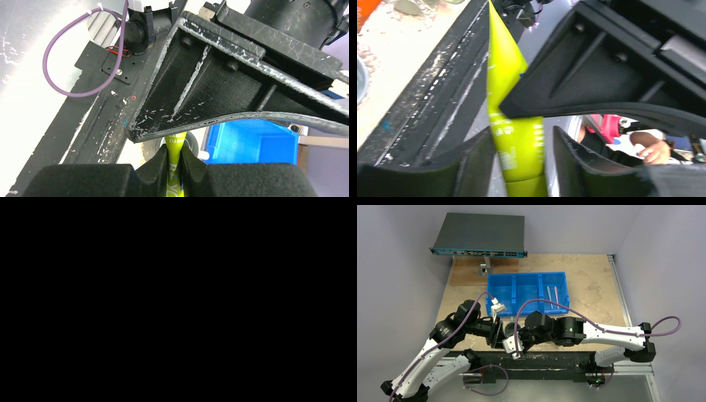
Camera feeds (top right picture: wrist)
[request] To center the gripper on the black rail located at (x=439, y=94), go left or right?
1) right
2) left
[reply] 2
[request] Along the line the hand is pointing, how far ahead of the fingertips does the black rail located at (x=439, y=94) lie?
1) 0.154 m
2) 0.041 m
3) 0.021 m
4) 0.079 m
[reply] 1
